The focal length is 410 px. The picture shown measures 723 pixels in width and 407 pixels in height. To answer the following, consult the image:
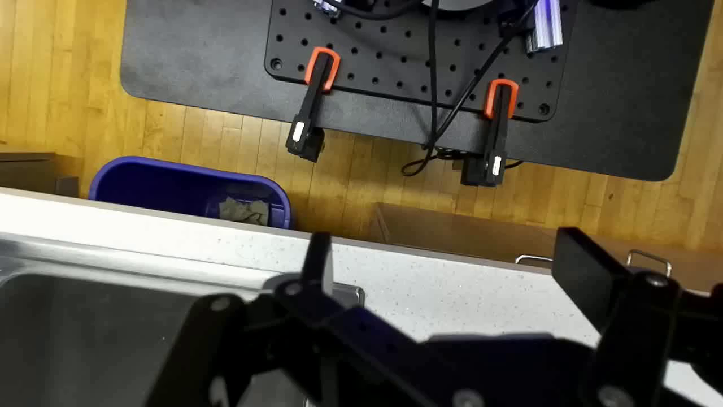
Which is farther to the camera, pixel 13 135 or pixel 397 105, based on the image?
pixel 13 135

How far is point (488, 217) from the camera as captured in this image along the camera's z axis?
1.300m

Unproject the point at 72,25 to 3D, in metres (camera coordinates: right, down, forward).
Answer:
(-0.865, -0.511, 1.217)

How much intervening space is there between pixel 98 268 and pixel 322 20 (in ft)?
1.158

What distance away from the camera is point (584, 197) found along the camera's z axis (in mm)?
1299

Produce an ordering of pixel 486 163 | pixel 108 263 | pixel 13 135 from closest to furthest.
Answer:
pixel 486 163 < pixel 108 263 < pixel 13 135

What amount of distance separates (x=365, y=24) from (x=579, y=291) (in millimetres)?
351

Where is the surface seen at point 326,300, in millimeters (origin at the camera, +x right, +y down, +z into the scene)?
(-10, 26, 105)

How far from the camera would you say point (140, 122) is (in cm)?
125.7

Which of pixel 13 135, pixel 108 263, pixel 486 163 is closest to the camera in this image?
pixel 486 163

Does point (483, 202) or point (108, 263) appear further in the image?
point (483, 202)

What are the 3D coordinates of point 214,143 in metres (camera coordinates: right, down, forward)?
(-0.463, -0.169, 1.269)

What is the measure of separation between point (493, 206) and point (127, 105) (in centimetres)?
116.7

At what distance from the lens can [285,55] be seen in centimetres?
41.8

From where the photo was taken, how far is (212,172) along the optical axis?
81.8cm

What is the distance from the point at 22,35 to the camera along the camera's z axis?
3.992 ft

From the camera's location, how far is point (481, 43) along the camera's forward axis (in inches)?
16.47

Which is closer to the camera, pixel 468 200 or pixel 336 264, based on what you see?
pixel 336 264

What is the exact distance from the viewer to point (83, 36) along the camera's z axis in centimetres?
122.1

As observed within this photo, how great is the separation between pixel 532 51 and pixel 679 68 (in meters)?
0.166

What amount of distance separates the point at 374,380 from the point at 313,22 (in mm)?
400

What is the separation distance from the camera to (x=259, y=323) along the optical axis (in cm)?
10.7

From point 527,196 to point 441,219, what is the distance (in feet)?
1.104
